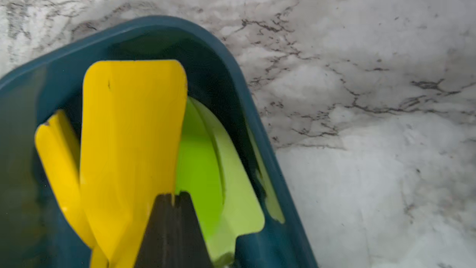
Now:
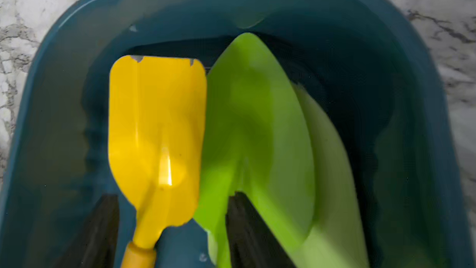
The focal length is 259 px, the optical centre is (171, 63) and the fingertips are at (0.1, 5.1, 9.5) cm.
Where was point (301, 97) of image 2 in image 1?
[197, 108]
